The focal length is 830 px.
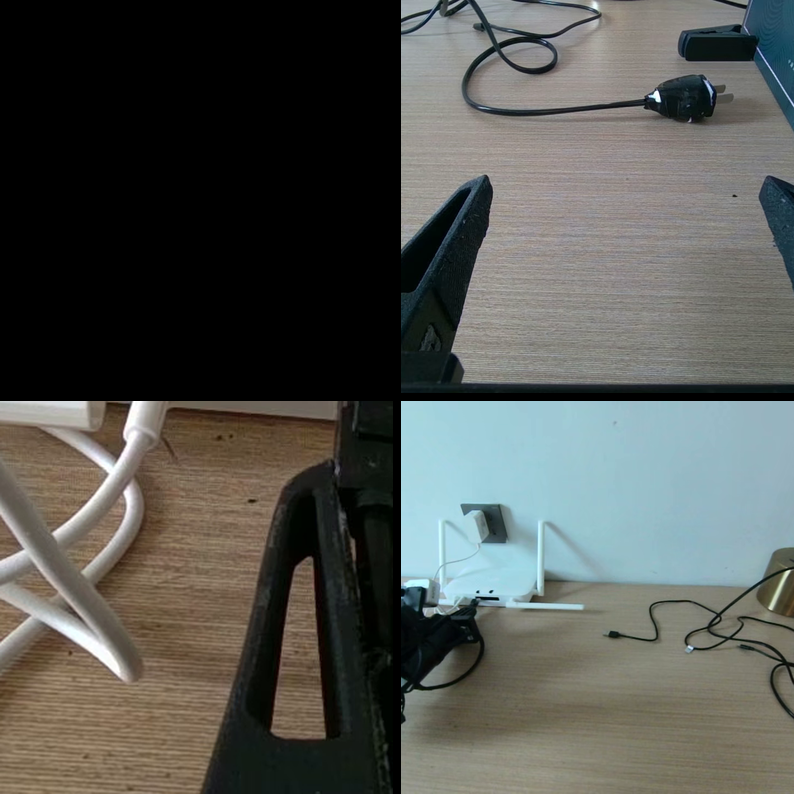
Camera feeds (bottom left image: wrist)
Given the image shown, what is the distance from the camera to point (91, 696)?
0.136 m

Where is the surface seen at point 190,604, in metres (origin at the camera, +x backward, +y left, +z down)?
(-0.144, 0.001, 0.001)

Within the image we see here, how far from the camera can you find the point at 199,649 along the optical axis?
0.458ft

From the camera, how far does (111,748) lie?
13.1 centimetres

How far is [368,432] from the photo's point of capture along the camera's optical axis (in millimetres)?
120

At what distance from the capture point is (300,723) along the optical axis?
13.1 cm

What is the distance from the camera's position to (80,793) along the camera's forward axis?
0.127 metres

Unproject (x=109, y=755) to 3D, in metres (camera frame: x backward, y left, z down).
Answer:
(-0.130, 0.013, 0.024)

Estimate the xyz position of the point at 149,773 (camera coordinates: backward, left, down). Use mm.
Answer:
(-128, 7, 26)

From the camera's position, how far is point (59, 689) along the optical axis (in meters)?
0.137

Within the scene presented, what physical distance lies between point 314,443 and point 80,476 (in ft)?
0.153

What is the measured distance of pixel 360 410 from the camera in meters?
0.123

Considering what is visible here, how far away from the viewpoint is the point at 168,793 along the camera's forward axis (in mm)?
127
